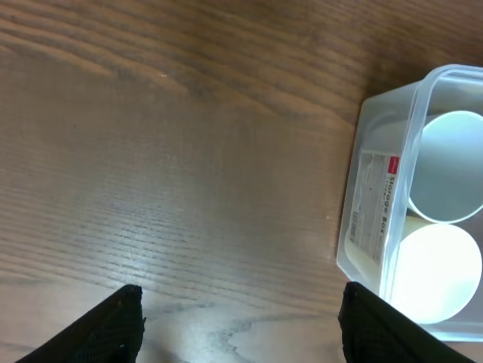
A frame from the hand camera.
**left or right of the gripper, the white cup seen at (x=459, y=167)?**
Right, no doubt.

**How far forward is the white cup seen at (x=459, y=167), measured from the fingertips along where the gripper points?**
Still 15.8 cm.

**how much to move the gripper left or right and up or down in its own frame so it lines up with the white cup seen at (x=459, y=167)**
It's 17.1 cm right and 2.6 cm down.

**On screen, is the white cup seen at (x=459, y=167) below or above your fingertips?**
The white cup seen at (x=459, y=167) appears above the fingertips in the photo.

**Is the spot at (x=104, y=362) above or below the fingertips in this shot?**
In the shot, the spot at (x=104, y=362) is below the fingertips.

